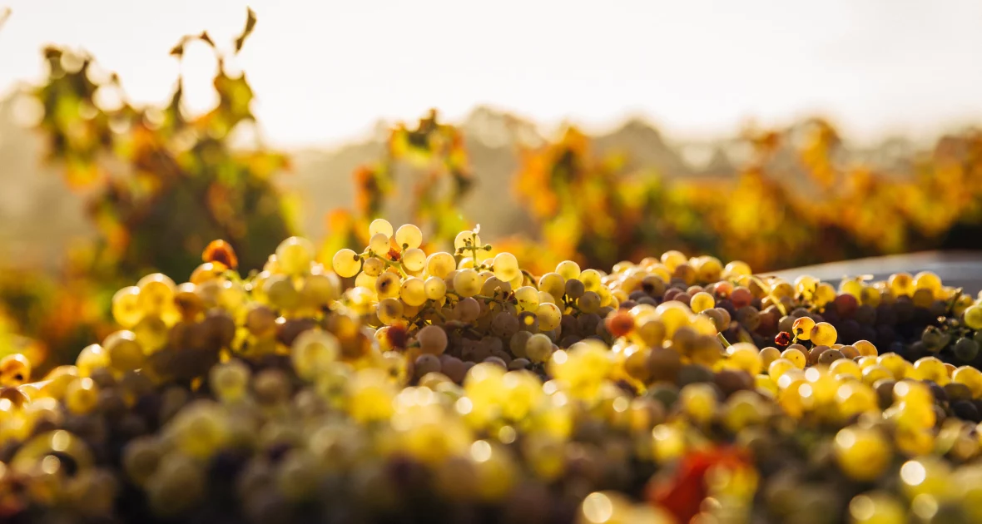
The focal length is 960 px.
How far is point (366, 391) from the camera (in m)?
0.27
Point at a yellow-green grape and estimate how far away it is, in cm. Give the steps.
Location: (200, 429)
Endpoints: (172, 437), (228, 419)
Size in the image = sqrt((228 - 172)^2 + (437 - 419)^2) = 59 px
Real size ≈ 1.6 cm
Distance = focal length * real size / size in the image = 960 * 1.6 / 59 = 26.0 cm
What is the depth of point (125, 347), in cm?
31.3
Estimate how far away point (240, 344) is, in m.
0.32
